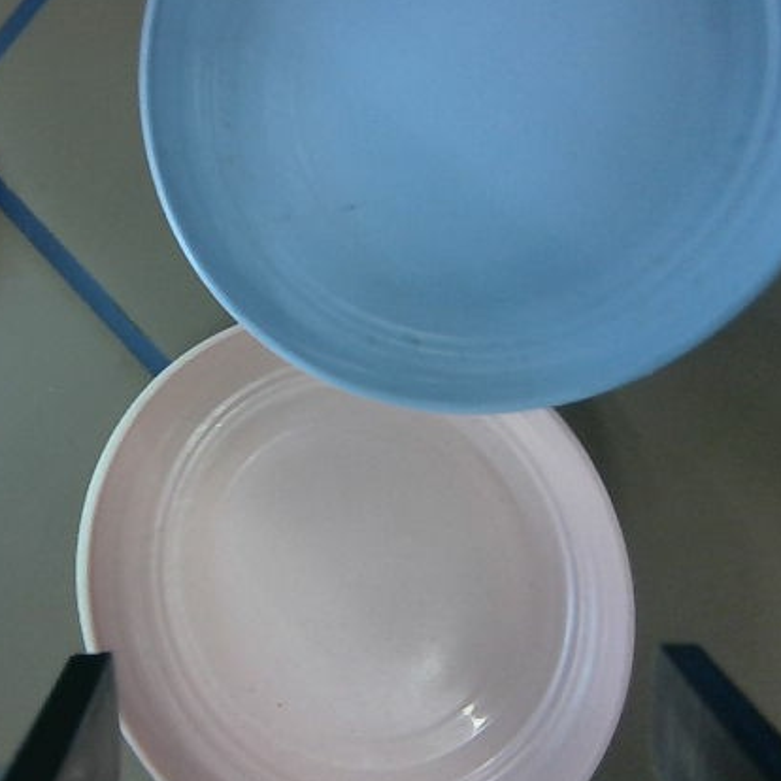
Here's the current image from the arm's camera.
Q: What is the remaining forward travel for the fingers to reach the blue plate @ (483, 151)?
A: 4.1 inches or so.
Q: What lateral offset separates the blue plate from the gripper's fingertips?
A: Close to 1.4 inches to the right.
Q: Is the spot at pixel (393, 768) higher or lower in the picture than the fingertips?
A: The spot at pixel (393, 768) is lower in the picture.
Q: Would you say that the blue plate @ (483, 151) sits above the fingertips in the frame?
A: Yes.
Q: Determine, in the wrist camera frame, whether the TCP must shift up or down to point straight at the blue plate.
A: The answer is up.
